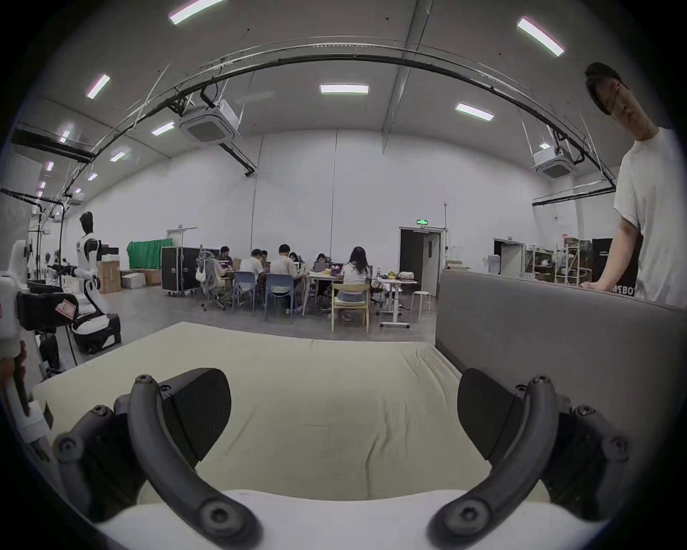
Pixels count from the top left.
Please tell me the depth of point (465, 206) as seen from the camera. The camera is 584.2 cm from point (465, 206).
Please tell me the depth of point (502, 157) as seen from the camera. The camera is 547.8 cm from point (502, 157).
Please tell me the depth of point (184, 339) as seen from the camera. The camera is 103.5 cm from point (184, 339).
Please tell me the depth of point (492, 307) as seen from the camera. The camera is 68.0 cm from point (492, 307).
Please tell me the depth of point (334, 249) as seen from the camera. The camera is 598.5 cm from point (334, 249).
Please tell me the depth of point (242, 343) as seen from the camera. The camera is 115.3 cm from point (242, 343).
